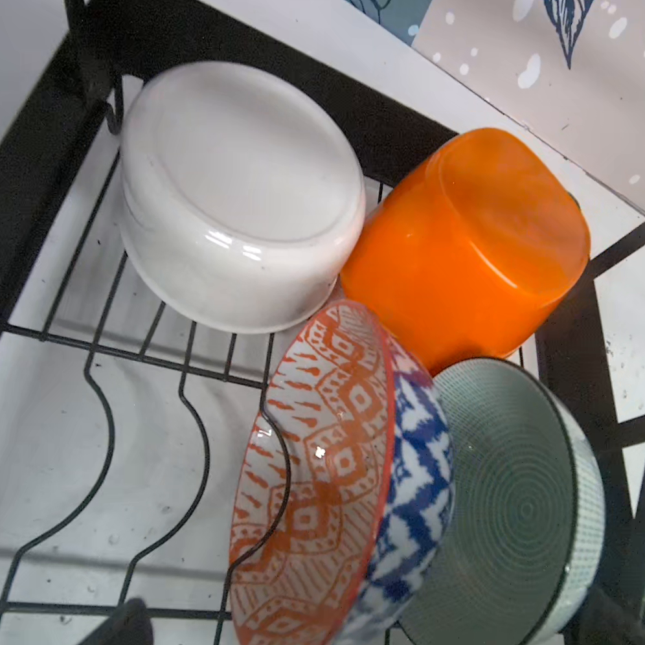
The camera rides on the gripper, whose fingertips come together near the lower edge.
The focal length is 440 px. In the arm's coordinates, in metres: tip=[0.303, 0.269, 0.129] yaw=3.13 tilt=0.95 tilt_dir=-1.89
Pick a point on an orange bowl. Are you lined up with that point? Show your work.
Orange bowl: at (469, 256)
Going straight down, the gripper lands at: (260, 597)
Offset right in the picture ≈ 0.057 m
Offset up in the picture ≈ 0.122 m
Picture right, in the arm's axes = (cos(yaw), sin(yaw)) = (cos(3.13), sin(3.13)) = (-1.000, 0.012)
Picture up, in the arm's axes = (-sin(yaw), cos(yaw)) = (-0.012, -1.000)
Move = offset right × picture right + offset up × picture up = 0.057 × (-1.000, 0.012) + 0.122 × (-0.012, -1.000) = (-0.058, -0.121) m
Target = tip + move = (0.303, 0.269) + (-0.058, -0.121) = (0.245, 0.148) m
Length of the move = √((-0.058)² + (-0.121)²) = 0.134 m
Lined up (within 0.02 m)? 0.134 ≥ 0.02, so no
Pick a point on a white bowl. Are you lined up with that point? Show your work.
White bowl: at (240, 221)
Going straight down, the gripper lands at: (260, 597)
Offset right in the picture ≈ -0.034 m
Offset up in the picture ≈ 0.125 m
Picture right, in the arm's axes = (cos(yaw), sin(yaw)) = (cos(3.13), sin(3.13)) = (-1.000, 0.012)
Picture up, in the arm's axes = (-sin(yaw), cos(yaw)) = (-0.012, -1.000)
Move = offset right × picture right + offset up × picture up = -0.034 × (-1.000, 0.012) + 0.125 × (-0.012, -1.000) = (0.033, -0.125) m
Target = tip + move = (0.303, 0.269) + (0.033, -0.125) = (0.336, 0.144) m
Length of the move = √(0.033² + (-0.125)²) = 0.129 m
Lined up (within 0.02 m)? 0.129 ≥ 0.02, so no
